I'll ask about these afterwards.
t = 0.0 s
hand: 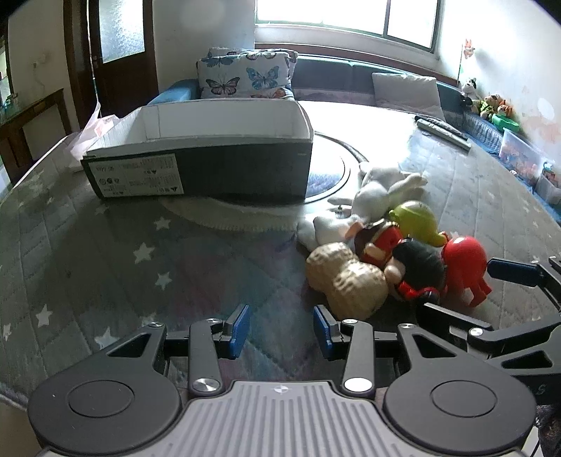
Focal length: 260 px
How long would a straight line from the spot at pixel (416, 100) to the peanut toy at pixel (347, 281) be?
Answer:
2102 mm.
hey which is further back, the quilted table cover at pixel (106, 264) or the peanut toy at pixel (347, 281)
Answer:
The quilted table cover.
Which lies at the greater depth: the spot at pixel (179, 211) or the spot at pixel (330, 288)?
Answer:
The spot at pixel (179, 211).
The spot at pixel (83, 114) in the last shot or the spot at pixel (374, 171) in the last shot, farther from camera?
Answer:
The spot at pixel (83, 114) in the last shot.
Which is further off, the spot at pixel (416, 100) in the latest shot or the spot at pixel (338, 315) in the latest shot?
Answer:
The spot at pixel (416, 100) in the latest shot.
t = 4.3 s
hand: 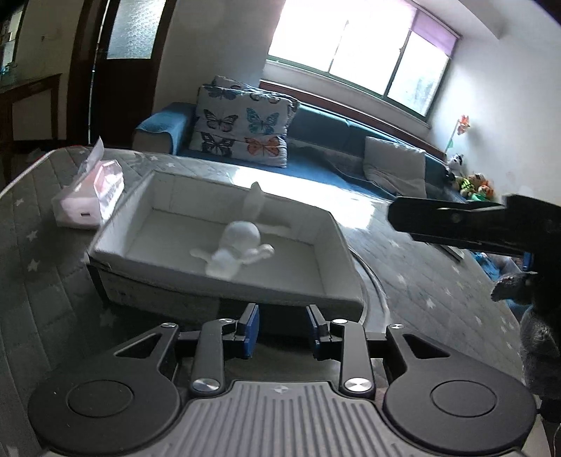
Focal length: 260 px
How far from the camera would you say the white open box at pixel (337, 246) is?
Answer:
351 mm.
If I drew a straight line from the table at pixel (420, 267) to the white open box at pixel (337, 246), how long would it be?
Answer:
258 mm.
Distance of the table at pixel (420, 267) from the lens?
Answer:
488 mm.
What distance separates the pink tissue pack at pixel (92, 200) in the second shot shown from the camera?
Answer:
276 mm.
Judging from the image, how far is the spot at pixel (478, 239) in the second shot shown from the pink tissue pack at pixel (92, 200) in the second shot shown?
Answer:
395 mm.
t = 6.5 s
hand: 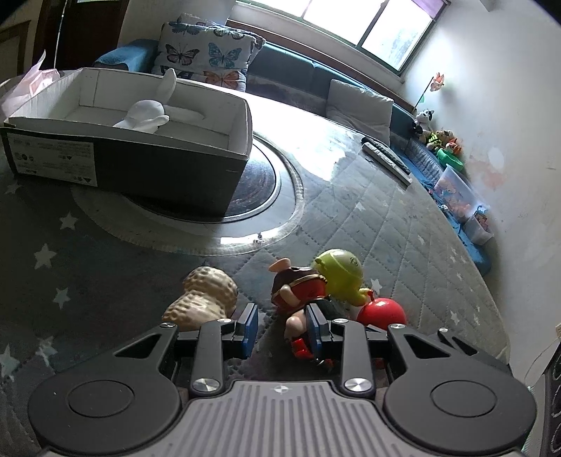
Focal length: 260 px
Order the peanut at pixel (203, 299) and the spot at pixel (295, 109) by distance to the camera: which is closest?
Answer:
The peanut at pixel (203, 299).
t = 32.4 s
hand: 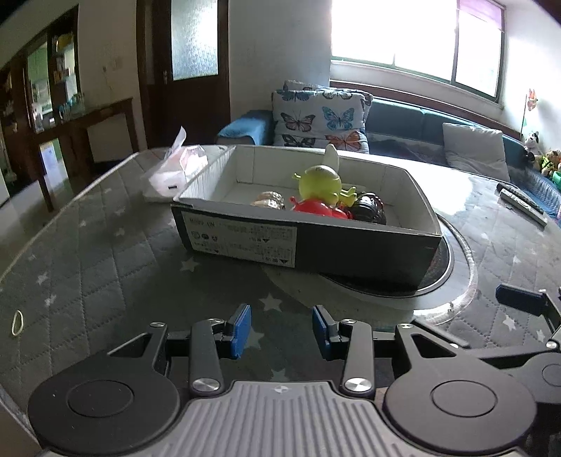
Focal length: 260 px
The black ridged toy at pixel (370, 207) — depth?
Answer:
291 mm.
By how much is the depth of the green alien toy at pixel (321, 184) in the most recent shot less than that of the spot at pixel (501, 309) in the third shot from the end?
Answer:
193 mm.
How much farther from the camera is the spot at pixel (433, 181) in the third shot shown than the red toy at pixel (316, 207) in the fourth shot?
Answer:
1609 mm.
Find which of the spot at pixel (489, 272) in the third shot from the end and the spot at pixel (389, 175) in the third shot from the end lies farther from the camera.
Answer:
The spot at pixel (389, 175) in the third shot from the end.
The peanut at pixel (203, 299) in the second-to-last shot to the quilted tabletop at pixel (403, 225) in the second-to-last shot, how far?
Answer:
391 mm.
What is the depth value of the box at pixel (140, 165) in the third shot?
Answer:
202 mm.
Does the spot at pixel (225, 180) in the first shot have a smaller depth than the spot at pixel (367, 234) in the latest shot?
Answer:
No.
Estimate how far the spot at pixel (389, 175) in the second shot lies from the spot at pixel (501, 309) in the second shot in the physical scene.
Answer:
1627 mm.
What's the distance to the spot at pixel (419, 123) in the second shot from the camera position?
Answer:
2501 mm.
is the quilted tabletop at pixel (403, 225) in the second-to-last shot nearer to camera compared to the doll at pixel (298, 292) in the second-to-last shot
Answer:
No.
